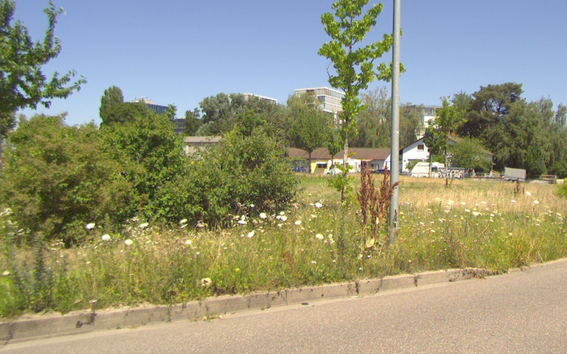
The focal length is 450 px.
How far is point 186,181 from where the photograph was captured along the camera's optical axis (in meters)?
7.80

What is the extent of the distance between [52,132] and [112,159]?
53.7 inches

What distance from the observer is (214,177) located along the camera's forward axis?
8057 millimetres

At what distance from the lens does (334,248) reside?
5940mm

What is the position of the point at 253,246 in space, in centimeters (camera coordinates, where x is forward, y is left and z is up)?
(660, 44, -98)

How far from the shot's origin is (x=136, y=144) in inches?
338

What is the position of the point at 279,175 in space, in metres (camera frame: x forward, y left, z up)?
(8.44, 0.06, 0.03)

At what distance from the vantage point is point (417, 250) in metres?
6.60

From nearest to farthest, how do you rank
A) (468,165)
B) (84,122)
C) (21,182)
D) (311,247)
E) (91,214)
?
(311,247) → (21,182) → (91,214) → (84,122) → (468,165)

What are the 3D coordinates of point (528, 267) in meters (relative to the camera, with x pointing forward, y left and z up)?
(7.14, -4.04, -1.45)

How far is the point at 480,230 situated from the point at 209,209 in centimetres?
480

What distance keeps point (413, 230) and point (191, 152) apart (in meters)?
4.07

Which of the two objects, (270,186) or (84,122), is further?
(84,122)

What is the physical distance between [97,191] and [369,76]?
6605mm

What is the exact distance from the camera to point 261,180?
812cm

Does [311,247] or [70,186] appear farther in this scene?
[70,186]

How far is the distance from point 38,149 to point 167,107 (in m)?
2.81

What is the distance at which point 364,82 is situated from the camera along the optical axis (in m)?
10.5

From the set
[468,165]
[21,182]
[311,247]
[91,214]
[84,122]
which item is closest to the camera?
[311,247]

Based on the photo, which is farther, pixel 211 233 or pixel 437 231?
pixel 211 233

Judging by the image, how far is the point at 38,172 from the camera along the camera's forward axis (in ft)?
21.4

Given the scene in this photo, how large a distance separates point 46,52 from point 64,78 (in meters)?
0.88

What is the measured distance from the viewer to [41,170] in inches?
250
